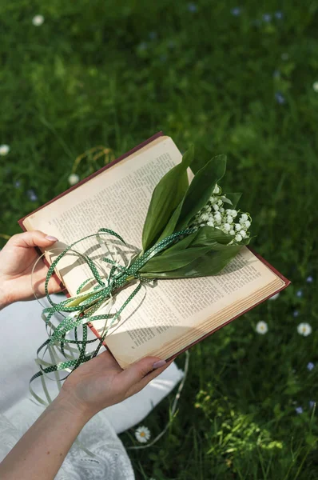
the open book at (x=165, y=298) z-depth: 94.3 cm.
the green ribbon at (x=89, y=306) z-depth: 94.5 cm.
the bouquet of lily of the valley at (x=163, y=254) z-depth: 94.7 cm.
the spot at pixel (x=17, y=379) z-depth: 104.0 cm.
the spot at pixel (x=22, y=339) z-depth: 106.9 cm.
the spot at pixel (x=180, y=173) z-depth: 94.2 cm.
